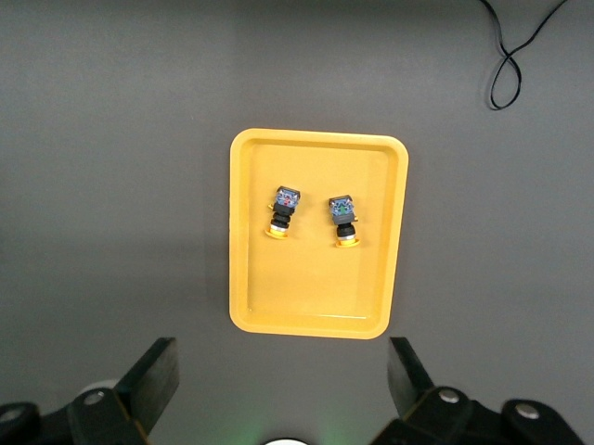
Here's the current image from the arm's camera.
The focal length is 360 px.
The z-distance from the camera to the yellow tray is 610 millimetres.
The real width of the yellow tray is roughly 264 millimetres.
